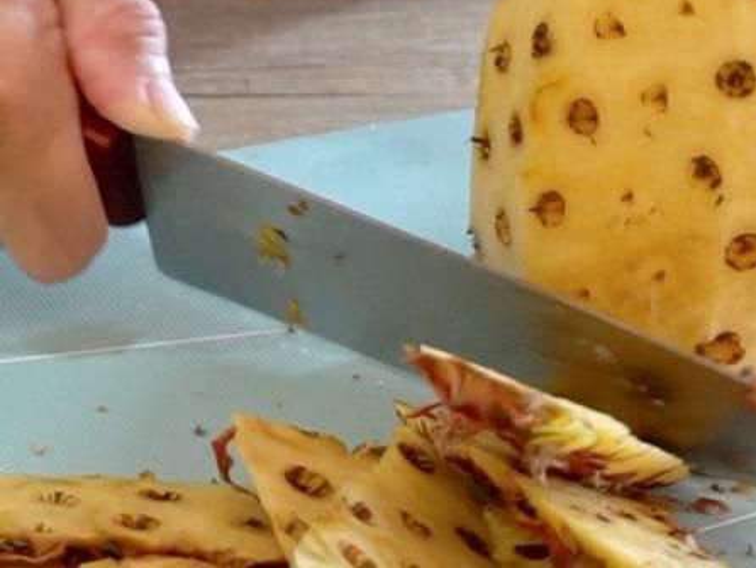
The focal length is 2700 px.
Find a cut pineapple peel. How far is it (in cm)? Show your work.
Position in the image: (546, 424)
Edges: (407, 356), (675, 482)
Size in pixels = sqrt((675 - 407)**2 + (482 - 356)**2) = 296 px
Actual size ~ 5.7 cm
Depth = focal length * actual size / size in pixels = 2700 * 5.7 / 296 = 52.0 cm
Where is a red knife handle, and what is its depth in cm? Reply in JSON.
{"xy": [104, 134], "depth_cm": 59.4}
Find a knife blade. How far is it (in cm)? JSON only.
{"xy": [451, 312], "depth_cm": 57.0}
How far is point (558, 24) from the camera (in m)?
0.548
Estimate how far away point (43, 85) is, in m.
0.589
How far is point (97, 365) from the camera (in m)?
0.605
